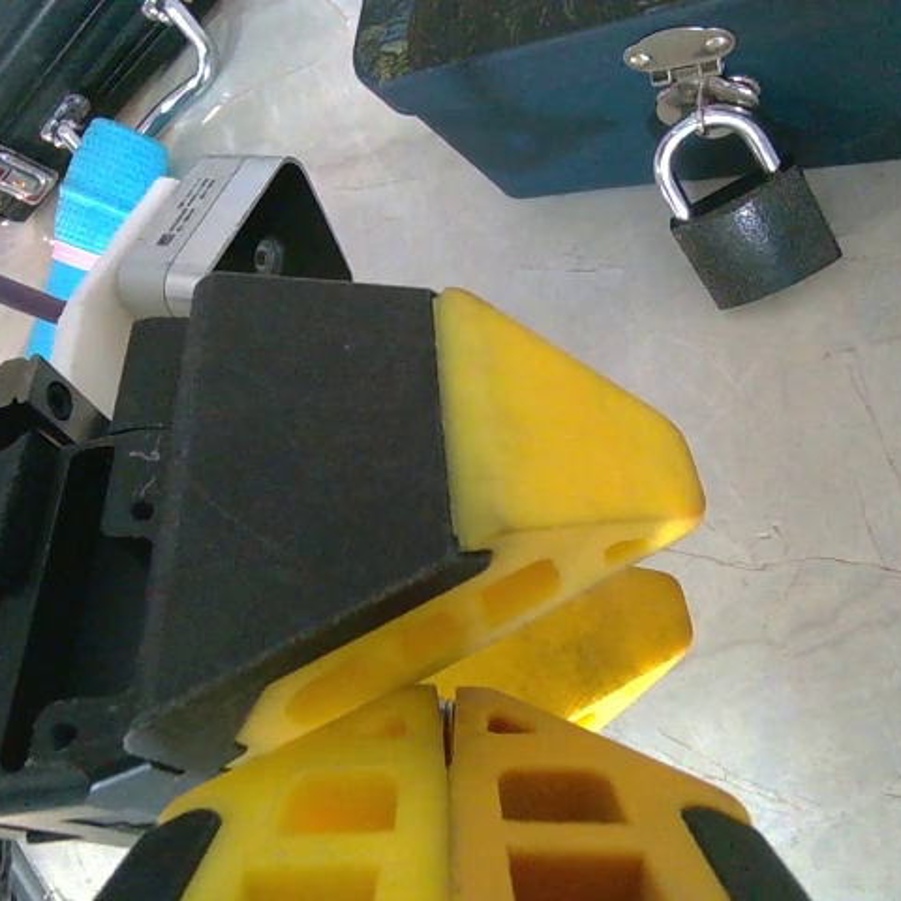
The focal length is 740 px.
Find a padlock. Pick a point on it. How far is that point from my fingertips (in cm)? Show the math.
Where the fingertips would meet: at (447, 731), depth ≈ 9.3 cm
Padlock: at (755, 235), depth ≈ 17.9 cm
Ahead = object depth − fingertip depth = 17.9 − 9.3 = 8.6 cm
Right of the fingertips ≈ 7.6 cm
Down from the fingertips ≈ -8.8 cm
Distance = √(ahead² + right² + down²) = √(8.6² + 7.6² + (-8.8)²) = 14.5 cm
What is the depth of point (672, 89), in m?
0.165
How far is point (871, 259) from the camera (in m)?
0.183
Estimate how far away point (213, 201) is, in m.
0.149
